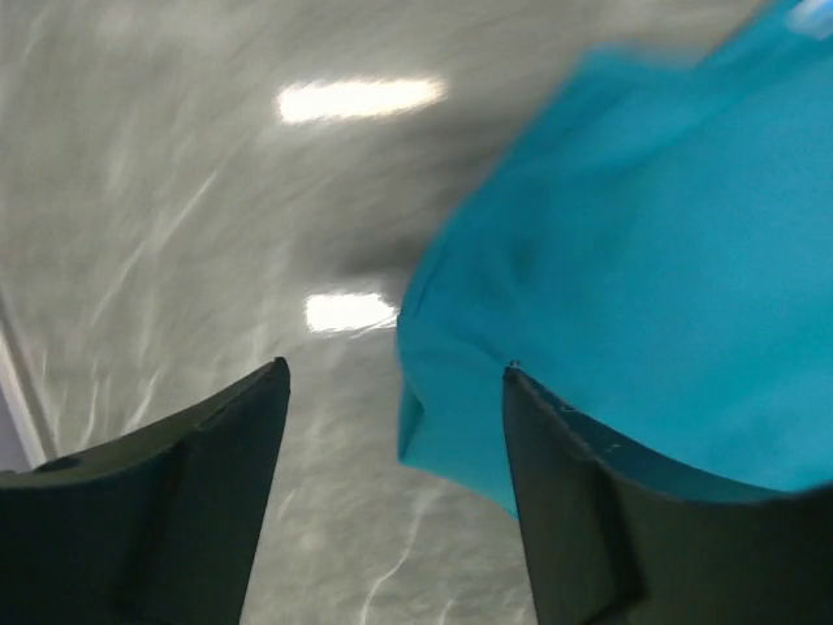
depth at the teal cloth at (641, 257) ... 22.1 cm
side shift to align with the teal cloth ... 10.3 cm right
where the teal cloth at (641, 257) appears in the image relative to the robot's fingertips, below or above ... above
